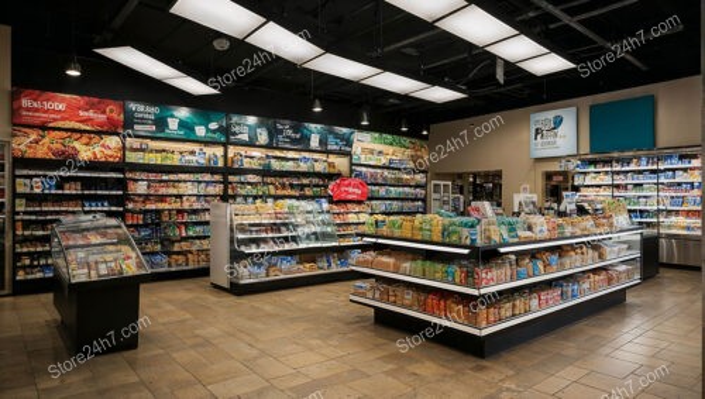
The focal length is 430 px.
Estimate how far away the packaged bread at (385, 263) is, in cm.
535.9
